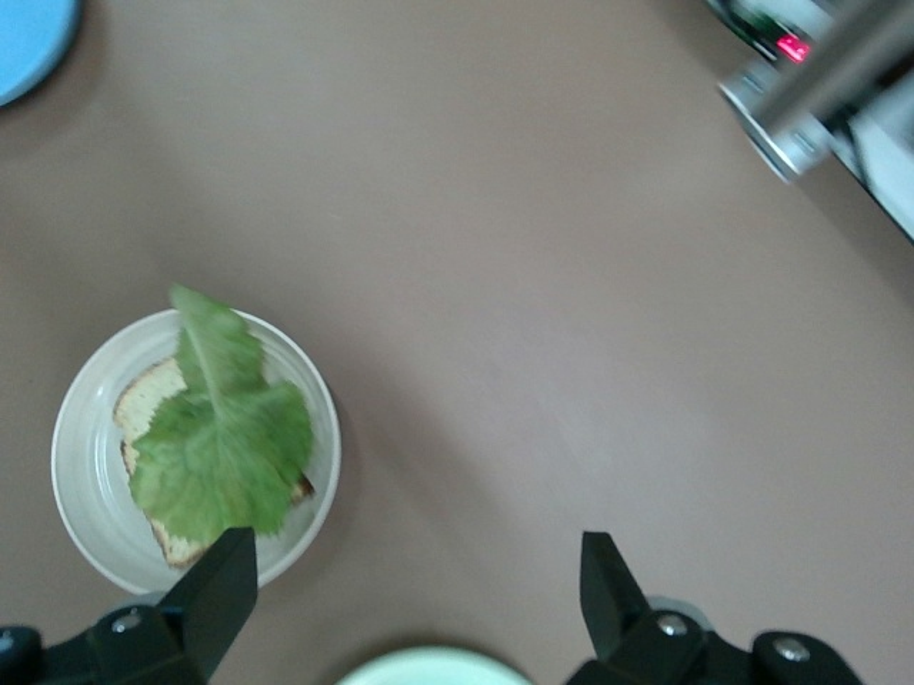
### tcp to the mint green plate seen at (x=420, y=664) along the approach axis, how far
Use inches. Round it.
7 inches forward.

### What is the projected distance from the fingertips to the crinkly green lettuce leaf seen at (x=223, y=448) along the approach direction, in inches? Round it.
Roughly 7 inches.

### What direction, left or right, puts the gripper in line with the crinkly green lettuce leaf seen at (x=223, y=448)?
Left.

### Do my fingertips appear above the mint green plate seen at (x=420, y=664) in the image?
Yes.

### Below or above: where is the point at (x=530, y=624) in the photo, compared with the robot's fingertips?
The point at (x=530, y=624) appears below the robot's fingertips in the photo.

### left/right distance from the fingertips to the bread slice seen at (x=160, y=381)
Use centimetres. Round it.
20 centimetres to the left, roughly.

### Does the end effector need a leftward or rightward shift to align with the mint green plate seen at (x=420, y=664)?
Left, I think.

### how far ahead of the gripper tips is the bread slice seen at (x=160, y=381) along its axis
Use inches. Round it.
9 inches.

